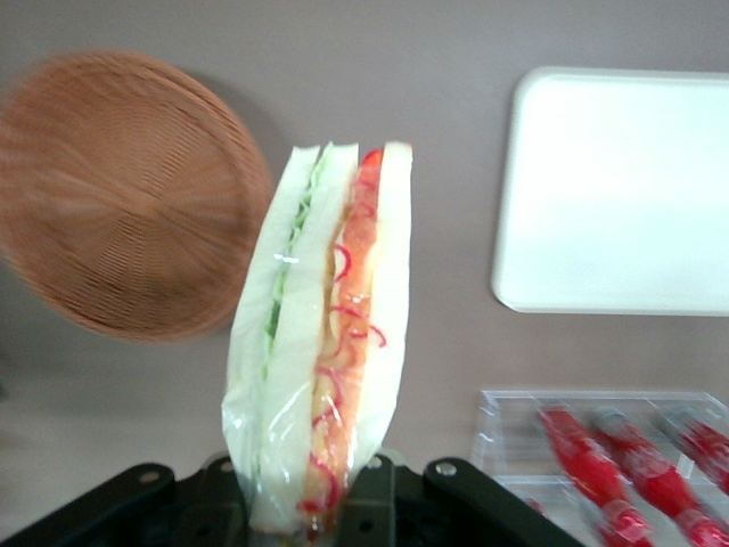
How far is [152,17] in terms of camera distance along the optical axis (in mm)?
445

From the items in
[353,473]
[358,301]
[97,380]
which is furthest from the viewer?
[97,380]

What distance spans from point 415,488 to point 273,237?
0.09 meters

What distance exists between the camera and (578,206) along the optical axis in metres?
0.50

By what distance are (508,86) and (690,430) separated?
471 millimetres

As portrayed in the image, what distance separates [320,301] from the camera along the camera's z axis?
133mm

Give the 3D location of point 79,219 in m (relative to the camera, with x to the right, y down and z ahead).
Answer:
(-0.323, -0.067, 0.491)

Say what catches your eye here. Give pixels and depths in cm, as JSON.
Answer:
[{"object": "basket", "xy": [120, 194], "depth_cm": 48.4}, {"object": "red bottles", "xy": [612, 470], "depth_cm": 46.5}, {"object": "tray", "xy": [621, 189], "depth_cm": 49.6}, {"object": "sandwich", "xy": [325, 342], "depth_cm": 12.7}]

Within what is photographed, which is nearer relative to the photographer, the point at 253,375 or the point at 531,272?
the point at 253,375

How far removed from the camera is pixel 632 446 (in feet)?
1.70

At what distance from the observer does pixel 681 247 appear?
51.6 centimetres

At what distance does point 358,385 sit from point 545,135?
17.62 inches

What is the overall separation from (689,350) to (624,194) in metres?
0.23

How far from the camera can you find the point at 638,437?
53.4 cm

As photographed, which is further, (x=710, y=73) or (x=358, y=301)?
(x=710, y=73)

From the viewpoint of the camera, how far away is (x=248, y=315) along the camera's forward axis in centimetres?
13.4

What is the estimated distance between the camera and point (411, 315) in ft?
1.78

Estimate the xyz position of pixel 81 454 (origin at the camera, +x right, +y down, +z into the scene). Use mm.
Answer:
(-390, 237, 597)
